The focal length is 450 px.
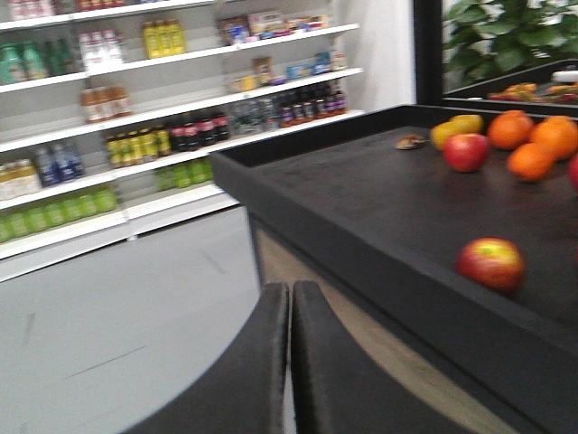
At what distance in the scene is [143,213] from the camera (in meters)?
2.731

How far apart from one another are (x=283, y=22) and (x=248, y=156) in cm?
209.8

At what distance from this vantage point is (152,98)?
9.658ft

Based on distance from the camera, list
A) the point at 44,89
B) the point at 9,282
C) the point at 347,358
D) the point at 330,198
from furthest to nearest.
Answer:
the point at 44,89 → the point at 9,282 → the point at 330,198 → the point at 347,358

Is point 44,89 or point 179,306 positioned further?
point 44,89

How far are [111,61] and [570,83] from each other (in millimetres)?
2278

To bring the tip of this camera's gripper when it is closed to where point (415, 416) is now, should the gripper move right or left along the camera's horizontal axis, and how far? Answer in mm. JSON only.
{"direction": "right", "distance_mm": 18}

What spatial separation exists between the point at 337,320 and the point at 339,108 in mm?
3232

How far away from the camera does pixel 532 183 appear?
2.924ft

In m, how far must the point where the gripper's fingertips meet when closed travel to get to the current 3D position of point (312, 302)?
0.020

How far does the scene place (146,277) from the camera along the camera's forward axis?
2247 mm

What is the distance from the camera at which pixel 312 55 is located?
132.34 inches

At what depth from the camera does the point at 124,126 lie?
2869 millimetres

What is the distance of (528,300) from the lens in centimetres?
54.9

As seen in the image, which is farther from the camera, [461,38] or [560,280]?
[461,38]

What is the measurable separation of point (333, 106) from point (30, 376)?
2410mm

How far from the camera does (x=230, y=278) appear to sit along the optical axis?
2.093m

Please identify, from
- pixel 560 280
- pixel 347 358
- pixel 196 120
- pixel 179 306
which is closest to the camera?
pixel 347 358

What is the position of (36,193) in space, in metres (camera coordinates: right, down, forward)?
(-1.404, -0.056, 2.503)

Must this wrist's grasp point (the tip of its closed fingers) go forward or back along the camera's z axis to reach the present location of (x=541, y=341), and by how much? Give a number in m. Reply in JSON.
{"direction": "forward", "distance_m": 0.268}

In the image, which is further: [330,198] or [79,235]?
[79,235]

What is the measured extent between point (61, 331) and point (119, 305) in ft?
0.807

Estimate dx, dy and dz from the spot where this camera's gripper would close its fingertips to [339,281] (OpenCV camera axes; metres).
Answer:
(0.097, 0.120, 0.742)

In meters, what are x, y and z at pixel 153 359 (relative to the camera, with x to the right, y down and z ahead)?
(-0.487, 0.562, 1.622)

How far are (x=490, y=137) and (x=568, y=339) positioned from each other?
844mm

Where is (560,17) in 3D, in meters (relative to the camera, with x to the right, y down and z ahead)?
(1.531, -1.054, 2.531)

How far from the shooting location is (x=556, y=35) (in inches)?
93.12
